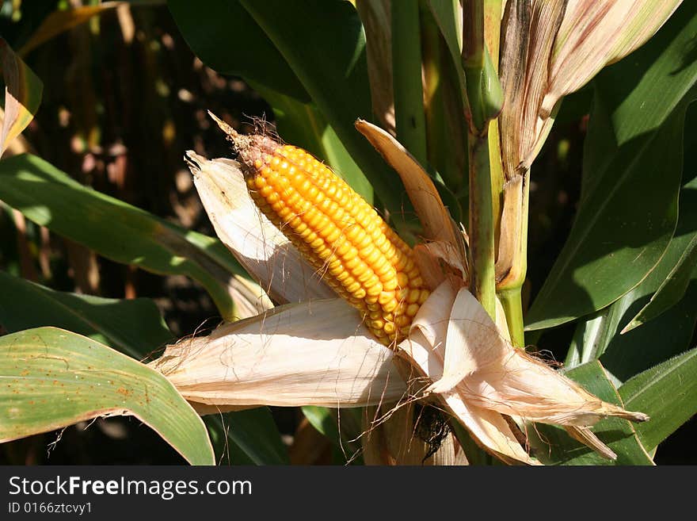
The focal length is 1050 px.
<question>Measure the width of the corn cob at pixel (333, 233) from the image.
[A] 54 millimetres
[B] 81 millimetres</question>
<answer>A</answer>
<question>how long the corn cob at pixel (333, 233) is?
[A] 86 millimetres
[B] 869 millimetres
[C] 402 millimetres
[D] 186 millimetres</question>
<answer>D</answer>
<question>How broad is the corn husk at pixel (286, 361)?
[A] 133 millimetres
[B] 258 millimetres
[C] 68 millimetres</question>
<answer>C</answer>
<question>What's the z-distance of the corn cob at pixel (333, 233) from the camera?
[A] 419 millimetres
[B] 682 millimetres</question>
<answer>B</answer>
